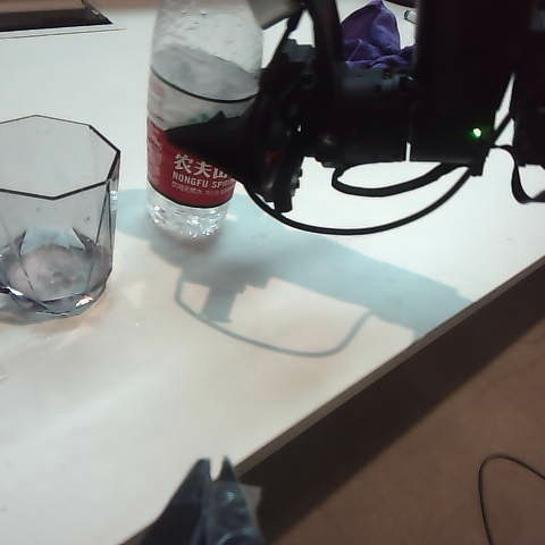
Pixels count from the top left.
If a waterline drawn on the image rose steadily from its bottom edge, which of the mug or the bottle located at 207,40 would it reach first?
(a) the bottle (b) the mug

b

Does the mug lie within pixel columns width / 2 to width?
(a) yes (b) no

b

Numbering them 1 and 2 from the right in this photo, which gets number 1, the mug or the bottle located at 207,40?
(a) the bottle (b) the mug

a

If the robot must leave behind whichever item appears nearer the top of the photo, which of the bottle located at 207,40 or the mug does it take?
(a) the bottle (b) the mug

b

